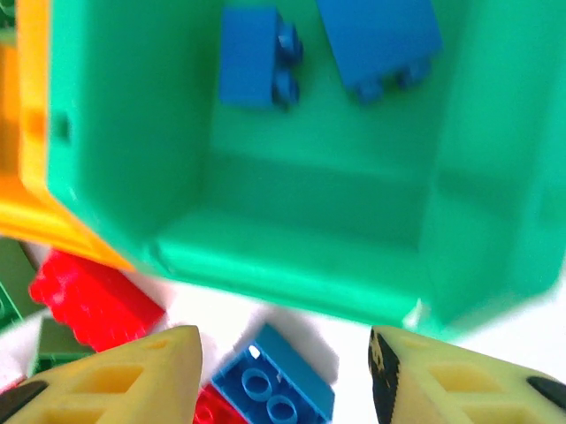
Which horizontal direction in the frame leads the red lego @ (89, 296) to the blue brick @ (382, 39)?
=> Right
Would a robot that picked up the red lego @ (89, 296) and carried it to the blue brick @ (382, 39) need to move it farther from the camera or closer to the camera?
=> Closer
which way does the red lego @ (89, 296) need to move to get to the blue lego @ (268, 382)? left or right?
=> Right
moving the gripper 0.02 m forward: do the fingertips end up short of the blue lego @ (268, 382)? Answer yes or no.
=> Yes
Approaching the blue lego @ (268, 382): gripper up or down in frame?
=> Down
